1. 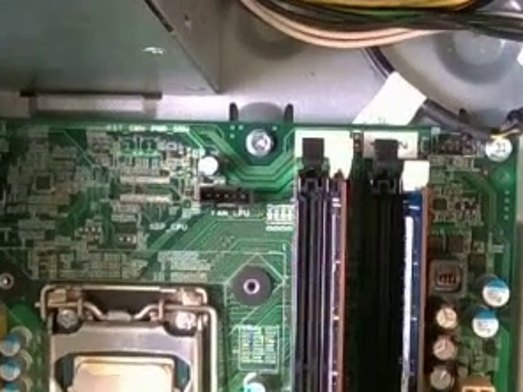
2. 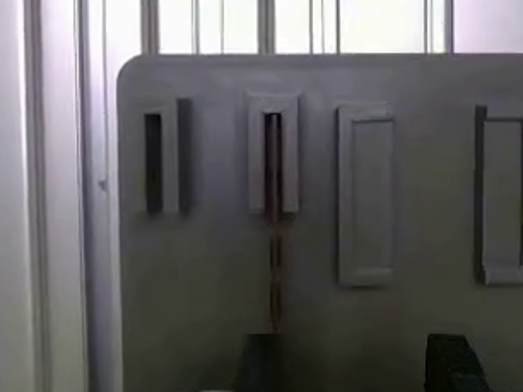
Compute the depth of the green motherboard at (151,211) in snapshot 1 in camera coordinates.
around 21.3 cm
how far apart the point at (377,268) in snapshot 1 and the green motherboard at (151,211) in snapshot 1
around 7.0 cm
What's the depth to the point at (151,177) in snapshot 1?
around 21.3 cm
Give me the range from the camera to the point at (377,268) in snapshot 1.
around 19.6 cm
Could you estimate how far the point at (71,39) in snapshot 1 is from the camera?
around 13.6 cm
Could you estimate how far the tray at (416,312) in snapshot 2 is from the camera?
around 22.9 cm
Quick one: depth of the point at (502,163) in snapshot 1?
around 21.0 cm
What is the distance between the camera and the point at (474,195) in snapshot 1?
around 21.0 cm
